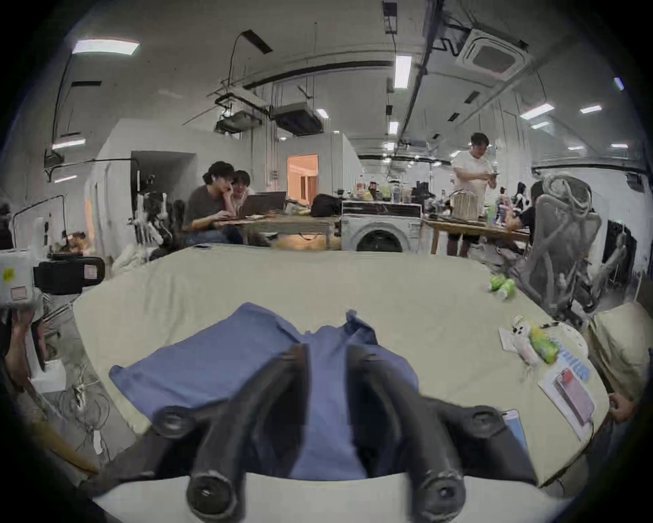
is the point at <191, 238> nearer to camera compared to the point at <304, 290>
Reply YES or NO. NO
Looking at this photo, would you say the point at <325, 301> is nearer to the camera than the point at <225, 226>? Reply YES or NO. YES
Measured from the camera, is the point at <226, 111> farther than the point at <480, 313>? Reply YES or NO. YES
